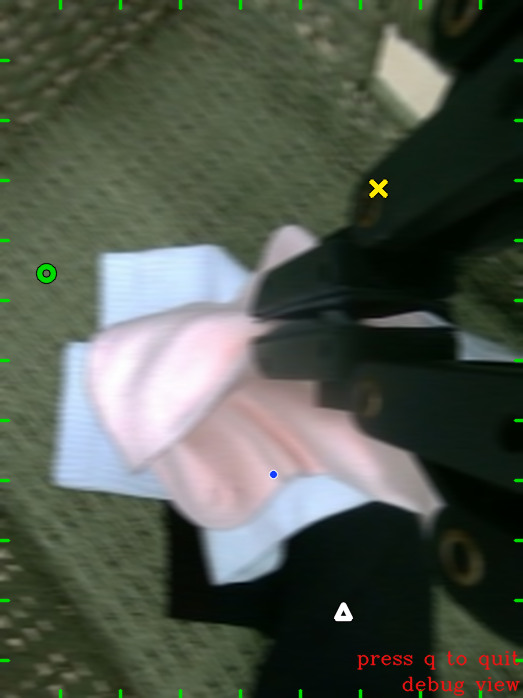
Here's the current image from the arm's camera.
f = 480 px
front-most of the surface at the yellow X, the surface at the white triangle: the surface at the yellow X
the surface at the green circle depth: 0.253 meters
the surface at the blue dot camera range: 0.188 meters
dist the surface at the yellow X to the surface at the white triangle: 0.183 meters
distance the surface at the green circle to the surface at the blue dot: 0.163 meters
